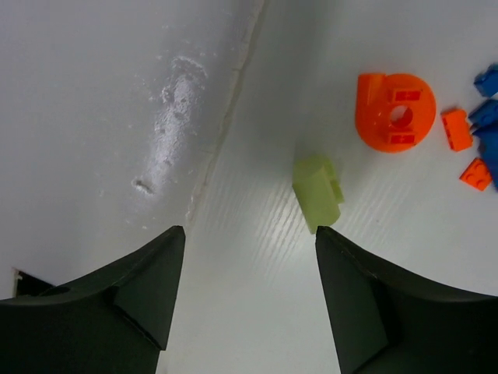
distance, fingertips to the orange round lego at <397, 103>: 111 millimeters
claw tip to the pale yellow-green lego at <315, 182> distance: 47 millimeters
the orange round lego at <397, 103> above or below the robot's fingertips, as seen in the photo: Above
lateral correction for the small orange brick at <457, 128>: Right
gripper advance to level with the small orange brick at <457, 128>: 63 millimeters
